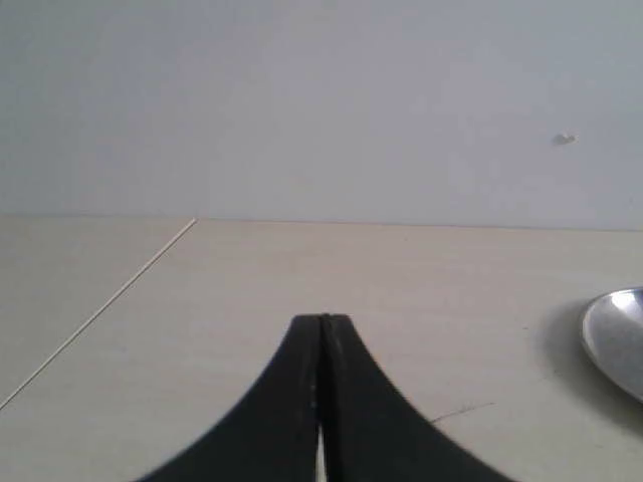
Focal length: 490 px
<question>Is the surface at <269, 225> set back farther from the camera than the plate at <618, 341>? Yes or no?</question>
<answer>yes</answer>
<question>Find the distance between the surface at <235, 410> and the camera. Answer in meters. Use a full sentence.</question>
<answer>The distance between the lens and the surface at <235, 410> is 0.076 m.</answer>
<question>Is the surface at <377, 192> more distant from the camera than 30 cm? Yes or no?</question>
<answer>yes</answer>
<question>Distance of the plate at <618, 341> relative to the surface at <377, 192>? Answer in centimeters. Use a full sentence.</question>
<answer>The segment joining the surface at <377, 192> and the plate at <618, 341> has a length of 33.9 cm.</answer>
